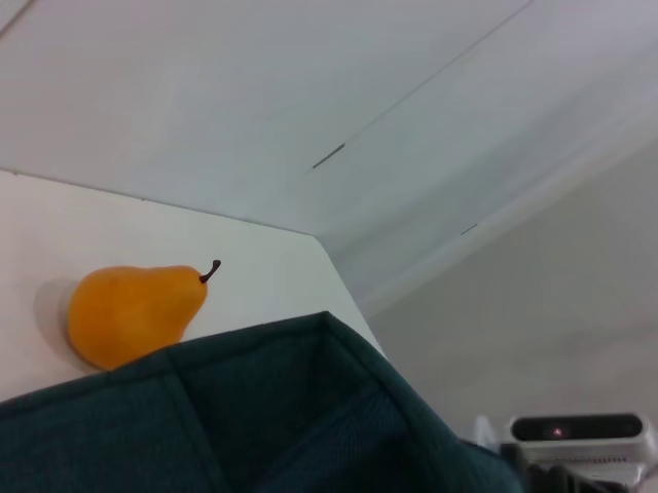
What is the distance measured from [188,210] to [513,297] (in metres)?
1.117

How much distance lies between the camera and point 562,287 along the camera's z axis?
1503mm

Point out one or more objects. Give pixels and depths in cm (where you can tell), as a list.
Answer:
- blue bag [267,411]
- orange pear [132,311]: 37.3 cm
- white table [257,267]: 66.6 cm

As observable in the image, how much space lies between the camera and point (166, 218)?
22.37 inches

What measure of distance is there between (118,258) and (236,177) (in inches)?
6.29

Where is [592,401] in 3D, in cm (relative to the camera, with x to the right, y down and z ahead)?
(62.6, 35.2, 146.8)

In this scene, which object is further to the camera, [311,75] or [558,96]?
[558,96]

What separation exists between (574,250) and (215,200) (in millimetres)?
1124

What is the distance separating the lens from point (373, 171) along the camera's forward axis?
29.79 inches

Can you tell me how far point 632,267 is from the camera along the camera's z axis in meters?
1.454

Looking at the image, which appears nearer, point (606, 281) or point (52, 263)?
point (52, 263)

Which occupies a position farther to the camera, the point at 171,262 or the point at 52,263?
the point at 171,262

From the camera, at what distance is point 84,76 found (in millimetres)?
385

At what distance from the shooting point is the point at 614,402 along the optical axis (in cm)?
145.6

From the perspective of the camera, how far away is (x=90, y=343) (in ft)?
1.235

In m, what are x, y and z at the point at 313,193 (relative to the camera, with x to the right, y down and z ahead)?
(-0.012, -0.066, 0.729)

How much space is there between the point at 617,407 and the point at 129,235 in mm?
1315

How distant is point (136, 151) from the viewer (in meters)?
0.483
